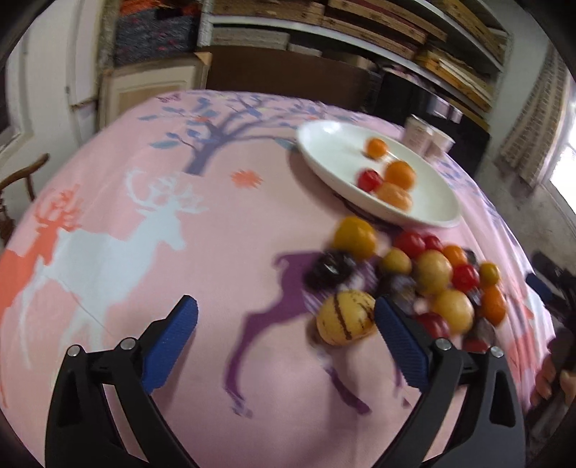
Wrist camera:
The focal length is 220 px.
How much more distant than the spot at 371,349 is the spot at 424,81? ~78.6 cm.
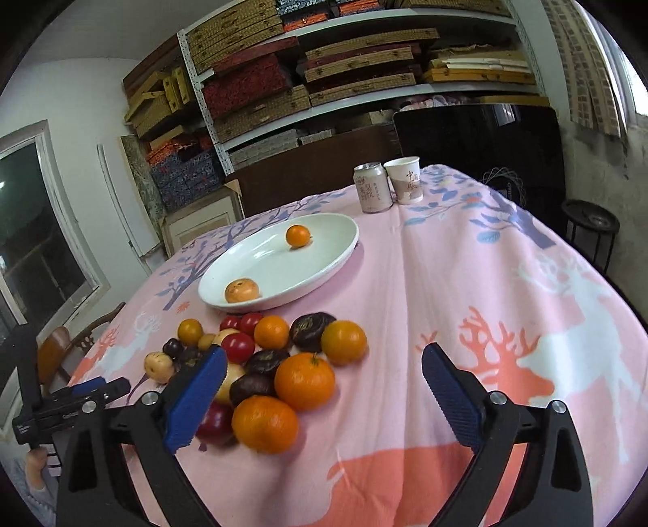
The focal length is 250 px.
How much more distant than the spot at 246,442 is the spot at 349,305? ~13.5 cm.
